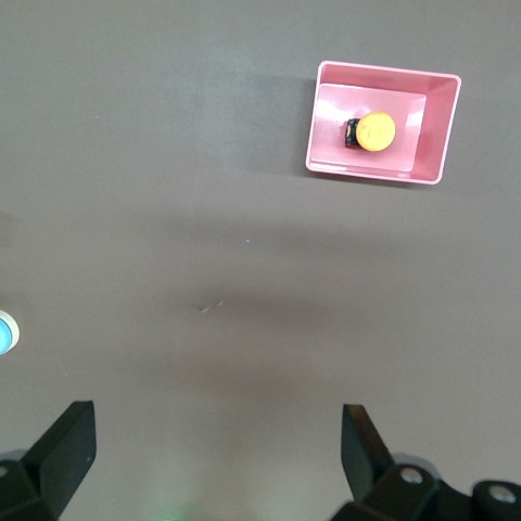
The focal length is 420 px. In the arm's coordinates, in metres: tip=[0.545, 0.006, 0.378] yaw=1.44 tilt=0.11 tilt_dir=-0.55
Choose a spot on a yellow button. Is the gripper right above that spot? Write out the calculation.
Yellow button: at (376, 125)
Going straight down, the gripper lands at: (252, 243)
Error right in the picture ≈ 0.127 m
Error up in the picture ≈ 0.135 m
Picture right, in the arm's axes = (cos(yaw), sin(yaw)) = (cos(1.44), sin(1.44)) = (0.130, 0.991)
Picture up, in the arm's axes = (-sin(yaw), cos(yaw)) = (-0.991, 0.130)
Move = error right * picture right + error up * picture up = 0.127 * (0.130, 0.991) + 0.135 * (-0.991, 0.130) = (-0.117, 0.143) m
Target = tip + move = (0.545, 0.006) + (-0.117, 0.143) = (0.428, 0.149) m
Length of the move = sqrt((-0.117)^2 + 0.143^2) = 0.185 m
Lined up (within 0.02 m)? 0.185 >= 0.02, so no
